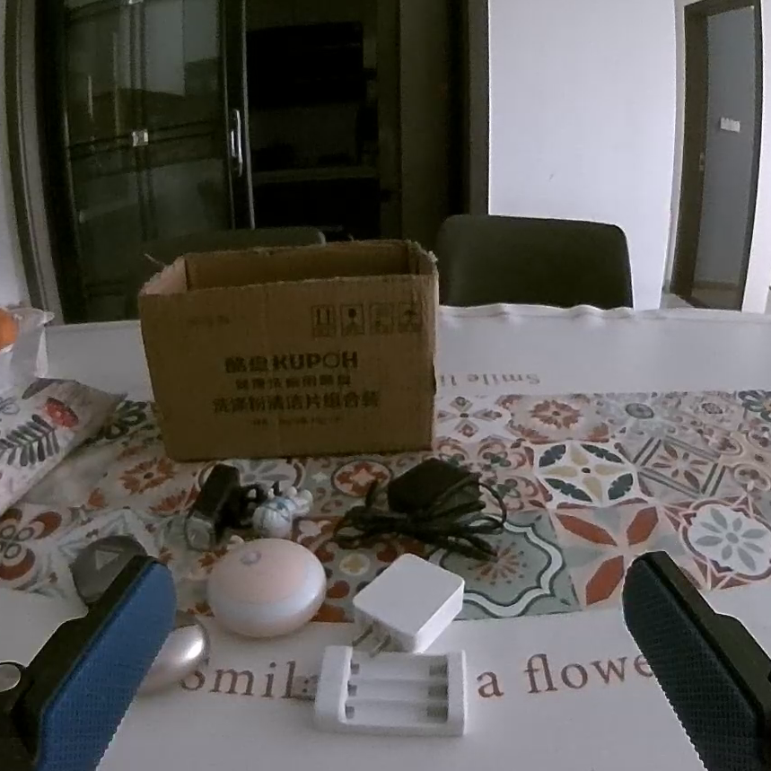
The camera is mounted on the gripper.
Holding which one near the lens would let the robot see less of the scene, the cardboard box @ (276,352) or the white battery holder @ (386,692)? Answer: the cardboard box
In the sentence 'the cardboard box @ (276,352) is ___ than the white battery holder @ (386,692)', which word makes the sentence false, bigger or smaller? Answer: smaller
